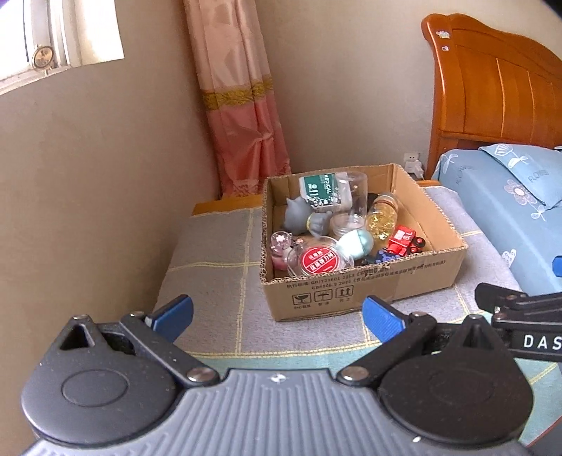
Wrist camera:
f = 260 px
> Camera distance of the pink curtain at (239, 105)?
69.6 centimetres
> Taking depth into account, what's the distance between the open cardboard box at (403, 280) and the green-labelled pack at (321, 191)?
20.6 centimetres
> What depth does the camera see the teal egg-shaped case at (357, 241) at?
32.7 centimetres
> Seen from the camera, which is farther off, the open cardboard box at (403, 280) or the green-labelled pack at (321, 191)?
the green-labelled pack
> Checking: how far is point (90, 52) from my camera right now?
24.7 centimetres
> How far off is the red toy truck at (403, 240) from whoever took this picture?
32.6 centimetres
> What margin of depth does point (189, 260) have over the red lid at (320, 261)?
10.7 centimetres
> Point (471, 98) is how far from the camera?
74.5 centimetres
